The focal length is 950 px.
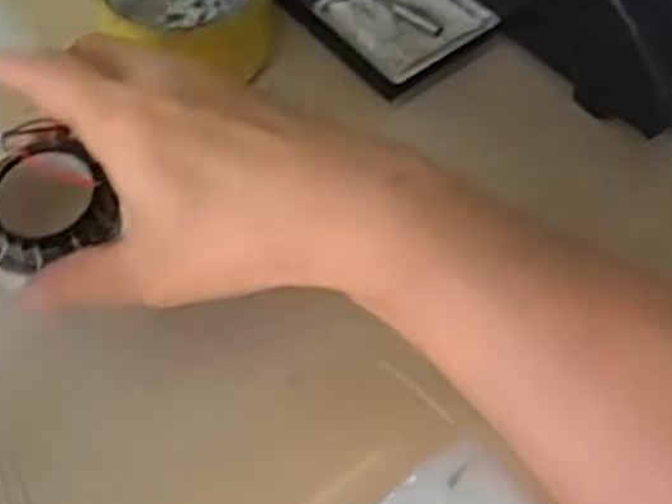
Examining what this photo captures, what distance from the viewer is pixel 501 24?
0.47 metres

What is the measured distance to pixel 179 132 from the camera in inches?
12.45

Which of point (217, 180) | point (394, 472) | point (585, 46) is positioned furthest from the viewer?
point (585, 46)

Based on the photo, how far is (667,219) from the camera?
0.43 metres

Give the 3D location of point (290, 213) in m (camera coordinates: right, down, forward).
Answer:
(-0.015, -0.013, 0.316)

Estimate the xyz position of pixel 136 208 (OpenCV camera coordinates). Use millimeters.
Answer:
(-69, -15, 323)

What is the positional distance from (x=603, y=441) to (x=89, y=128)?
20.1 cm

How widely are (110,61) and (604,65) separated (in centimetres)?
22.6

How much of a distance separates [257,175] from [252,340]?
0.280 feet

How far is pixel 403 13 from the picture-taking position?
457 mm

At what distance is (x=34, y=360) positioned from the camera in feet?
1.24

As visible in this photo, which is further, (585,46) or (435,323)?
(585,46)

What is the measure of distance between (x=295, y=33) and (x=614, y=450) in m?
0.25

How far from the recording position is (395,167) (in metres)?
0.33

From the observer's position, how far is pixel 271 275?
32.0 centimetres

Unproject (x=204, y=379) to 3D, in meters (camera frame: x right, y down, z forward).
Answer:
(-0.052, 0.050, 0.378)

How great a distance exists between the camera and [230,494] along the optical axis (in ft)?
1.23

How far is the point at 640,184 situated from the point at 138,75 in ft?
0.78

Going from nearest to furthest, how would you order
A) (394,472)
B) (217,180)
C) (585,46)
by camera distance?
(217,180) → (394,472) → (585,46)

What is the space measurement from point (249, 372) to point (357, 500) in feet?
0.21

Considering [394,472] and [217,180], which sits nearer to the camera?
[217,180]

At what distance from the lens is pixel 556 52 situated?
0.45m
